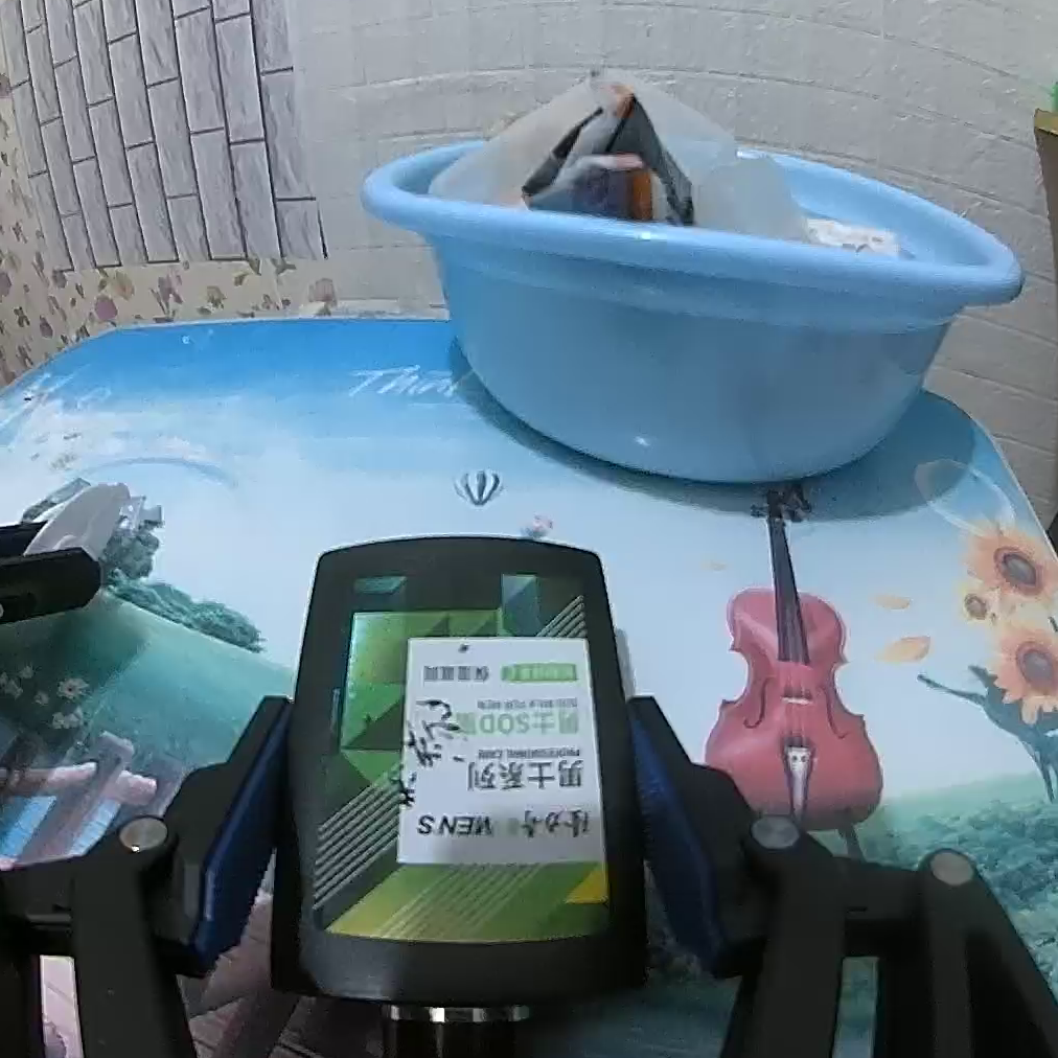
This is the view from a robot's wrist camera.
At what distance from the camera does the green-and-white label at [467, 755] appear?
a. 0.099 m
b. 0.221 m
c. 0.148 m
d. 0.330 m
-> a.
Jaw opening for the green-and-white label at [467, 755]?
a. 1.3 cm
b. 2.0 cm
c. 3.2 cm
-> c.
